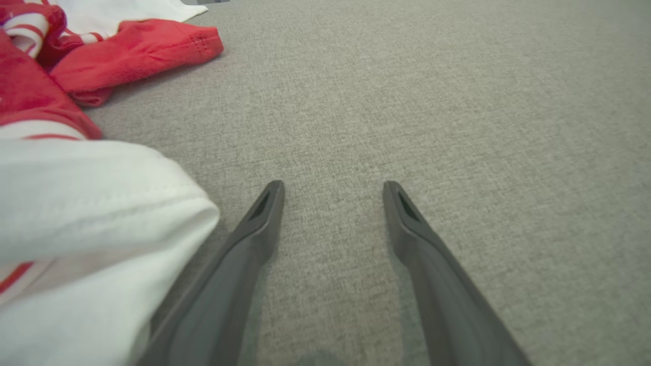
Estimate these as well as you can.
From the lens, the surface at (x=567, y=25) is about 19.8 cm away.
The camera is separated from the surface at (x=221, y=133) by 11.7 cm.
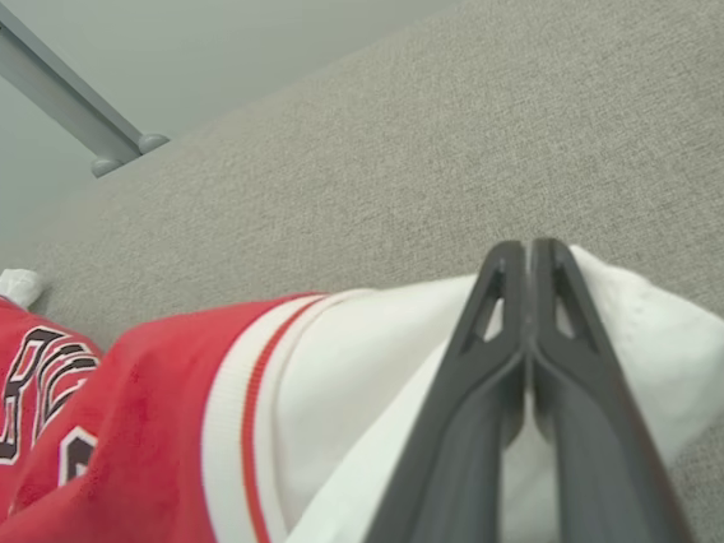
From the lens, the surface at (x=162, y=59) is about 74.3 cm away.
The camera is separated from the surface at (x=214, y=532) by 12.8 cm.
